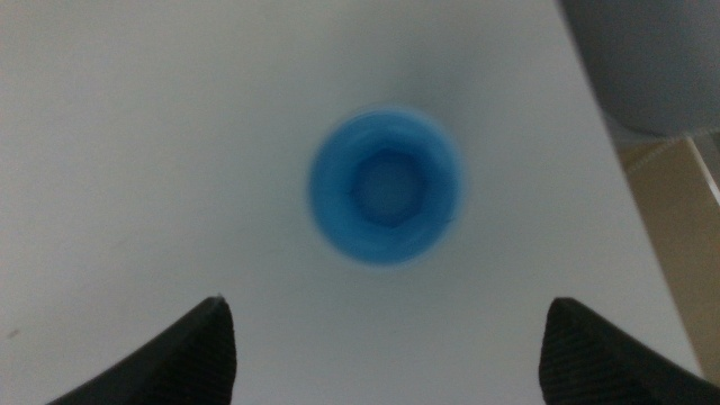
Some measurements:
**How far in front of the tool tip does the cup seen at 385,187 sit along the gripper's axis, ignoring sideways offset?**
About 18.4 centimetres along the axis.

**how far left or right do the fingers have to go to be in line with the cup seen at 385,187**
0.9 centimetres to the right, more or less.

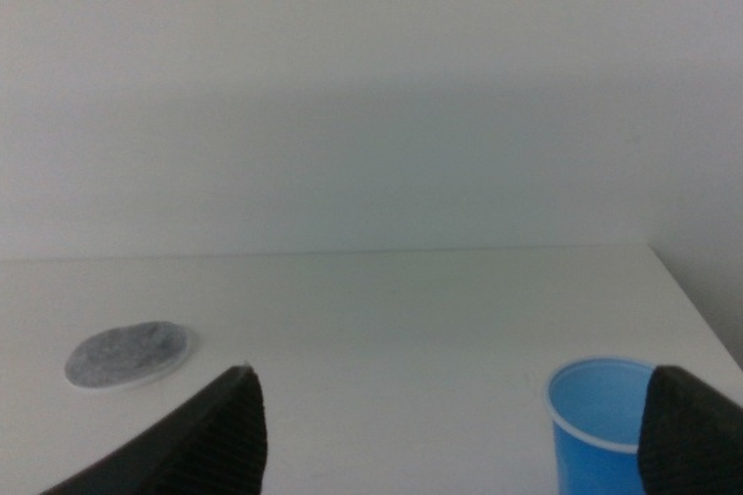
**How far in front of the tool tip does the cup seen at 603,422 sit along the gripper's axis, ignoring sideways offset?**
About 17.1 centimetres along the axis.

**how far left or right do the fingers have to go to be in line with the cup seen at 603,422**
8.8 centimetres to the right, more or less.

